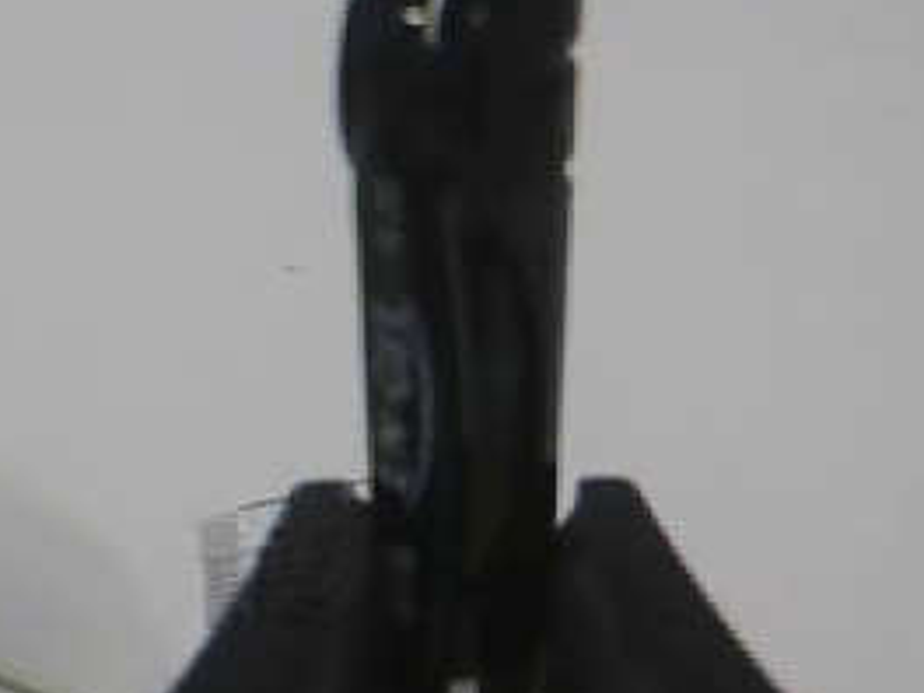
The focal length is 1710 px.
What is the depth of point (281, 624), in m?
0.095
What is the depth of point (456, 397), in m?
0.100
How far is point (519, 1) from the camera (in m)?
0.091
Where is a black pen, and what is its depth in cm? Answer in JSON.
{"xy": [456, 82], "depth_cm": 9.2}
